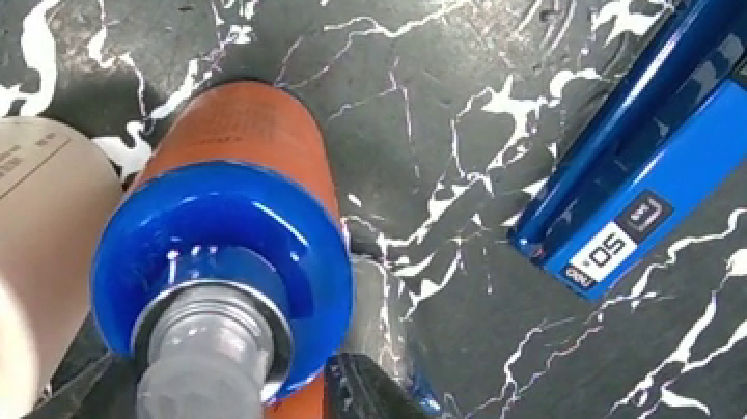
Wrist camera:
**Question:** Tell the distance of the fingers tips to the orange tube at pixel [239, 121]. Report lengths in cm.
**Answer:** Roughly 8.5 centimetres.

